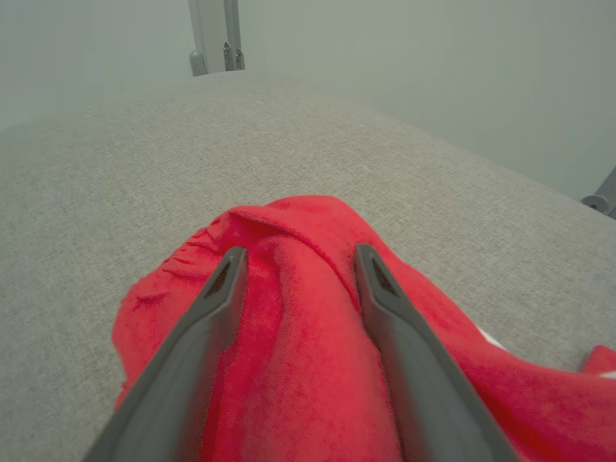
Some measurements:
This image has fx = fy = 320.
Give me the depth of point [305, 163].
Estimated at 26.1 cm.
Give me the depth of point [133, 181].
Estimated at 23.9 cm.
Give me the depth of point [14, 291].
Estimated at 17.0 cm.
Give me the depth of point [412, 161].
Estimated at 27.9 cm.
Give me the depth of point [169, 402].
Estimated at 6.0 cm.
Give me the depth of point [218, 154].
Estimated at 26.7 cm.
